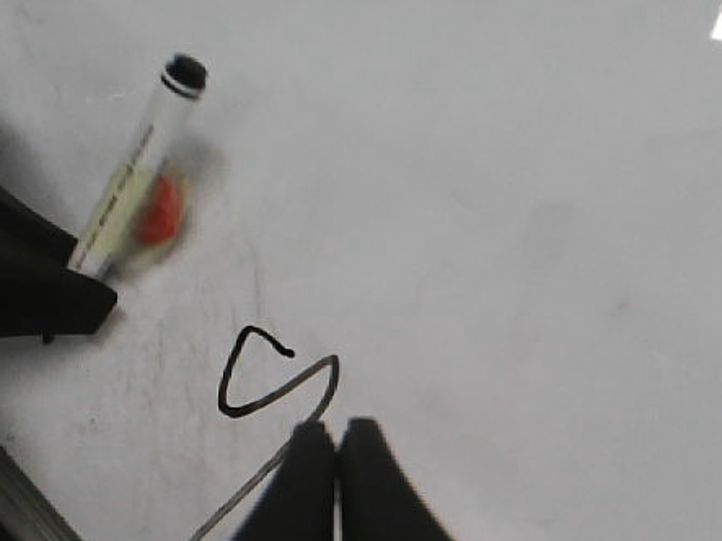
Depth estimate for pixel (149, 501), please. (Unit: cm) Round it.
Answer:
Pixel (149, 501) sits about 32 cm away.
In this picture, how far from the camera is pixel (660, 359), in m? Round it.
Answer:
I'd estimate 0.27 m.
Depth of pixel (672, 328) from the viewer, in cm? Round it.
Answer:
Looks like 27 cm.
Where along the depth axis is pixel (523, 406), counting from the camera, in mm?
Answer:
Estimated at 280 mm.
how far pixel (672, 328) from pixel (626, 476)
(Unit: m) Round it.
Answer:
0.05 m
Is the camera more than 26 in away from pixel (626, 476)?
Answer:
no
